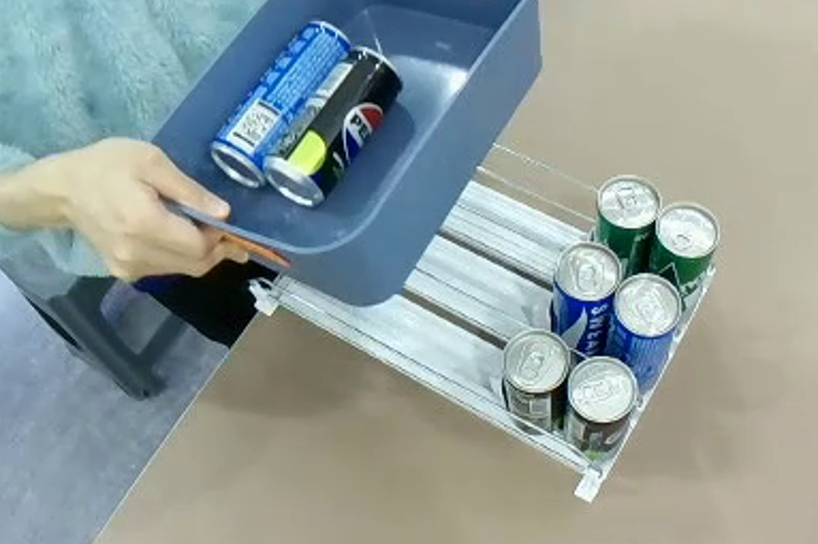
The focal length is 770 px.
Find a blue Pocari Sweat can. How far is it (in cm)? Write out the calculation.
Pixel: (588, 265)
Edge pixels: (553, 292), (612, 303)
Size in pixels = √((612 − 553)² + (303 − 292)²) = 60 px
Actual size ≈ 4.6 cm
Distance = focal length × actual size ÷ size in pixels = 770 × 4.6 ÷ 60 = 59.0 cm
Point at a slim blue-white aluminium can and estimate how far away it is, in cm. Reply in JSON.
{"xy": [253, 135], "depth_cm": 54.9}
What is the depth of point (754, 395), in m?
0.654
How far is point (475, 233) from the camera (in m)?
0.761
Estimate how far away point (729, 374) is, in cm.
66.7
